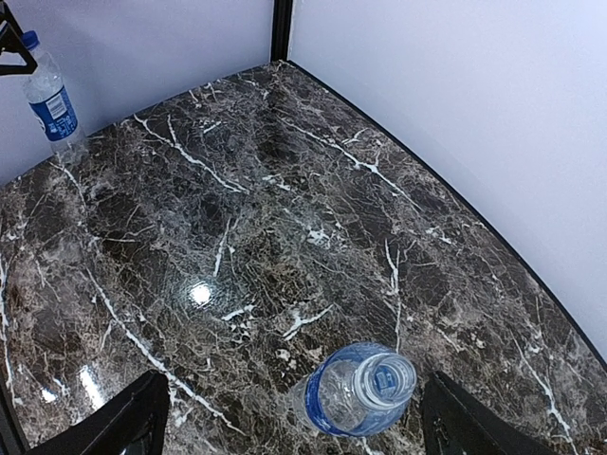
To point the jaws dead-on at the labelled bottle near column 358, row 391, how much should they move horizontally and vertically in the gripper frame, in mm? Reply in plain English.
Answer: Move the gripper 33mm to the right and 55mm down.
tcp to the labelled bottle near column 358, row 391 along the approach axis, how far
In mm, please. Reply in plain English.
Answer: Estimated 39mm.
